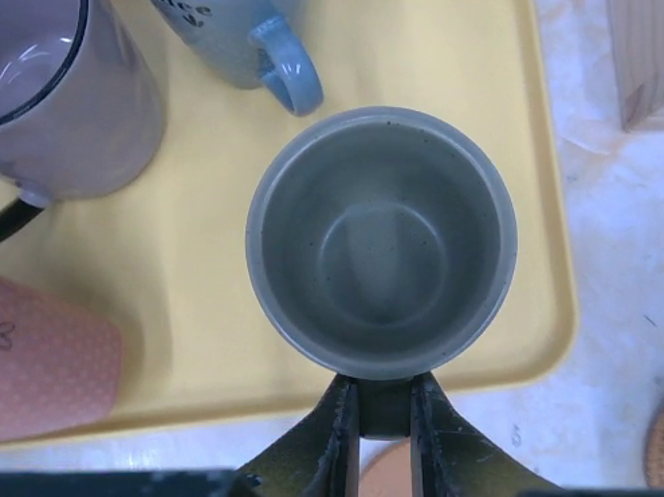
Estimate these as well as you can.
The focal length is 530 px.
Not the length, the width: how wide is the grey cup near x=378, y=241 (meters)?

roughly 0.065 meters

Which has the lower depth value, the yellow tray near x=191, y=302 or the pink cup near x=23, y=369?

Pretty sure it's the pink cup.

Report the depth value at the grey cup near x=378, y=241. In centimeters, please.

15.2 centimeters, roughly.

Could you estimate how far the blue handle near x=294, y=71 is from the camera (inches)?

Somewhere near 7.5 inches.

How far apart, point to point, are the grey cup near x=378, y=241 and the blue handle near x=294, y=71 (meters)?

Just about 0.084 meters.

